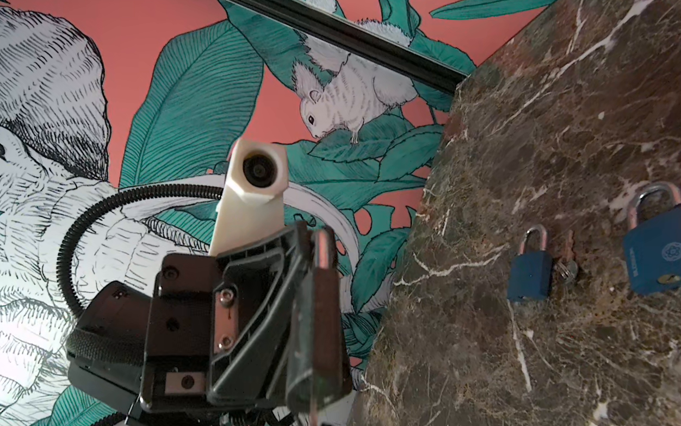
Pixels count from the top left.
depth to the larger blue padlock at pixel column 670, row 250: 21 cm
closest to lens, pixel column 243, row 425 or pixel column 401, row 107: pixel column 243, row 425
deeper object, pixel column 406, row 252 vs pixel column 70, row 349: pixel column 406, row 252
